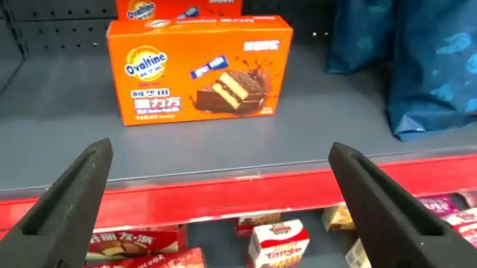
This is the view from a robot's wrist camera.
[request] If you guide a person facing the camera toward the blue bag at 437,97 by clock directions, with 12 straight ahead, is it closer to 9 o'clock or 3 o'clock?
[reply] 9 o'clock
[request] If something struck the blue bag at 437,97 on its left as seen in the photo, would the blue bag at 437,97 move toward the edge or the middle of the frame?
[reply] the edge
